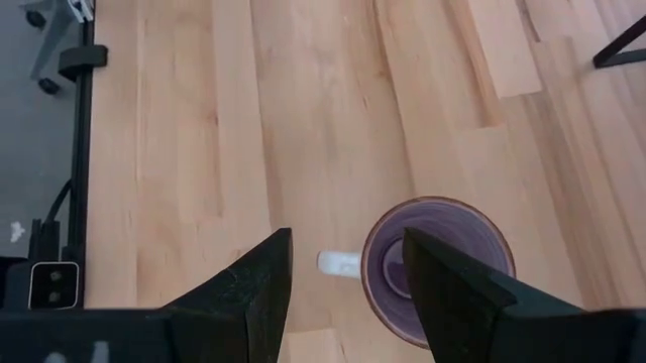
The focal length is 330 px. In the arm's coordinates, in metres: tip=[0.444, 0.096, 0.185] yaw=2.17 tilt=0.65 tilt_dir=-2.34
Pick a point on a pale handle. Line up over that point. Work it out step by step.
Pale handle: pixel (339, 263)
Going straight down, the gripper lands at: (361, 255)
Error right in the image ≈ -0.014 m
Error up in the image ≈ -0.003 m
Image right, in the arm's axes = (cos(yaw), sin(yaw)) = (cos(2.17), sin(2.17)) = (-0.564, 0.826)
Image up, in the arm's axes = (-sin(yaw), cos(yaw)) = (-0.826, -0.564)
Move = error right × image right + error up × image up = -0.014 × (-0.564, 0.826) + (-0.003) × (-0.826, -0.564) = (0.010, -0.010) m
Goal = tip + move = (0.444, 0.096) + (0.010, -0.010) = (0.454, 0.086) m
Distance to move = √(0.010² + (-0.010)²) = 0.014 m
Lined up already (within 0.02 m)? 0.014 < 0.02, so yes
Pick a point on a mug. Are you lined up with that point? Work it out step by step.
Mug: pixel (440, 216)
Going straight down, the gripper lands at: (361, 255)
Error right in the image ≈ 0.049 m
Error up in the image ≈ 0.024 m
Image right, in the arm's axes = (cos(yaw), sin(yaw)) = (cos(2.17), sin(2.17)) = (-0.564, 0.826)
Image up, in the arm's axes = (-sin(yaw), cos(yaw)) = (-0.826, -0.564)
Move = error right × image right + error up × image up = 0.049 × (-0.564, 0.826) + 0.024 × (-0.826, -0.564) = (-0.047, 0.027) m
Goal = tip + move = (0.444, 0.096) + (-0.047, 0.027) = (0.397, 0.123) m
Distance to move = √((-0.047)² + 0.027²) = 0.054 m
Lined up (within 0.02 m)? 0.054 ≥ 0.02, so no
